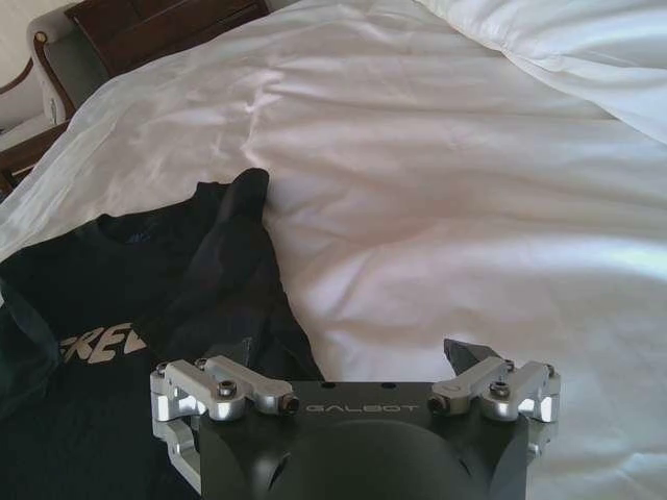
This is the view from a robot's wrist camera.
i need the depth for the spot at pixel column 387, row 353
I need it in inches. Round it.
~11 inches.

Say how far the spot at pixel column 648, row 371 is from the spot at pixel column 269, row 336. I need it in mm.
~233 millimetres.

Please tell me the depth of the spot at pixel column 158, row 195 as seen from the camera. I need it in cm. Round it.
~60 centimetres.

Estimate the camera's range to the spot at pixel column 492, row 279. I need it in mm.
~280 millimetres.

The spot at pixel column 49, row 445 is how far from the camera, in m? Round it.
~0.33 metres.

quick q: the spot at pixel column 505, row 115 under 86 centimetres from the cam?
Yes.

